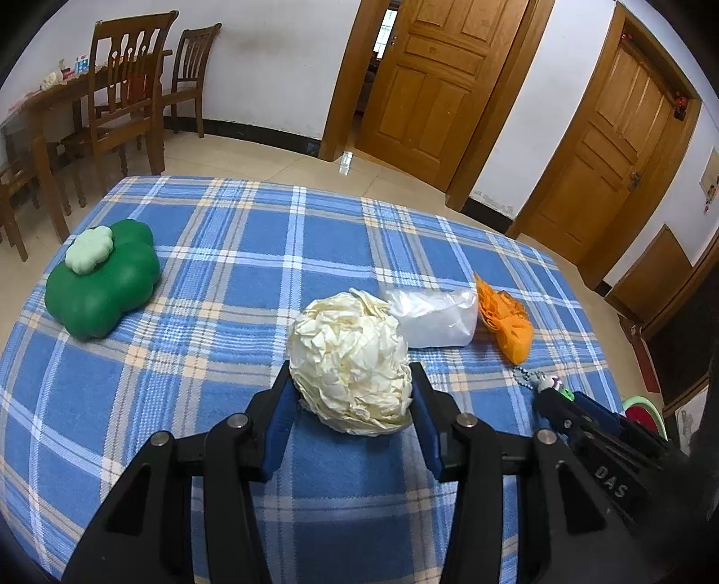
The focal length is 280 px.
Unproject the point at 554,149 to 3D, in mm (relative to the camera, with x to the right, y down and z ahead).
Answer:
(1157, -861, 1133)

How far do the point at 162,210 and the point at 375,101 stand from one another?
1.956 meters

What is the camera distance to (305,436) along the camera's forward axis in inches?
4.59

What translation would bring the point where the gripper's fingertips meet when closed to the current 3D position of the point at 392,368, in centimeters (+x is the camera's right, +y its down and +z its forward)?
(1.3, -0.9, -3.5)

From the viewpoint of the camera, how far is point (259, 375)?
13.0 centimetres

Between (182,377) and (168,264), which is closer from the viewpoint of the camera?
(182,377)

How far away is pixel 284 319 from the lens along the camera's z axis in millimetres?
156

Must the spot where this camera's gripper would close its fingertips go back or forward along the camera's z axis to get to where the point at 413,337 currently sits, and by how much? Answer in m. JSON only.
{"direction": "forward", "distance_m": 0.022}

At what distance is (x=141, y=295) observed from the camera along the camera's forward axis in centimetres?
12.6

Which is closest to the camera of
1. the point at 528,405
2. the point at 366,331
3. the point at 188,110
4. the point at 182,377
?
the point at 366,331

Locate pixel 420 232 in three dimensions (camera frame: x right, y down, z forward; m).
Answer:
(0.061, -0.061, 0.255)

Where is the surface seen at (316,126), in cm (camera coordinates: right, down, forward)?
(-25.5, -108.3, 149.8)

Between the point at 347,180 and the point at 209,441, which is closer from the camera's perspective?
the point at 209,441

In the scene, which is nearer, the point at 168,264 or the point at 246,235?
the point at 168,264

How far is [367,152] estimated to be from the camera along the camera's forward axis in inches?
74.15

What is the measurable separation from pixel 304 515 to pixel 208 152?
1951 millimetres

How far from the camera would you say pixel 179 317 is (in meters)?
0.137

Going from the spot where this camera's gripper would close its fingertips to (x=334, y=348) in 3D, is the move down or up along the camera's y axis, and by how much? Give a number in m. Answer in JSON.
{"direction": "up", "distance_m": 0.018}

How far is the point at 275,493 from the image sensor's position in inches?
3.72

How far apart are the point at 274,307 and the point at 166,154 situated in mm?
1954

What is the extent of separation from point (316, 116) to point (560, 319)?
5.705 feet

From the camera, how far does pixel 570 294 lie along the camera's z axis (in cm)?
27.4

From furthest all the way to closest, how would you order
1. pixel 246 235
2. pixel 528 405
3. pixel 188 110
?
pixel 188 110, pixel 246 235, pixel 528 405

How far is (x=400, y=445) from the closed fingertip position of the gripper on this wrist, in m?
0.046

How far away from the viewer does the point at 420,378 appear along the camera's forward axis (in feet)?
0.324

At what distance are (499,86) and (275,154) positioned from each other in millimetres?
1463

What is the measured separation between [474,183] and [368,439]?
1704 millimetres
